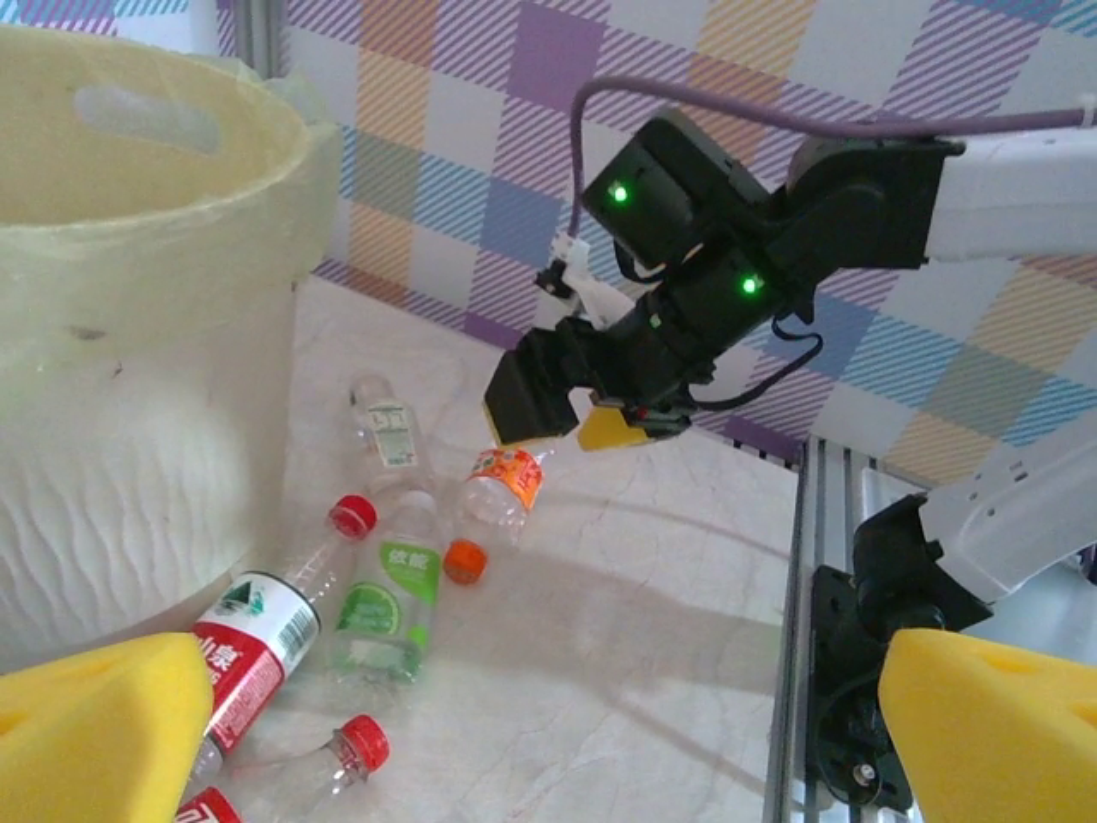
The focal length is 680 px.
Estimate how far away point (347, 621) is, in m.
0.410
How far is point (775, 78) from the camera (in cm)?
61.2
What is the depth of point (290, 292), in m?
0.360
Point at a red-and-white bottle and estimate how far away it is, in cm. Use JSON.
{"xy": [257, 633], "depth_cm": 38.2}
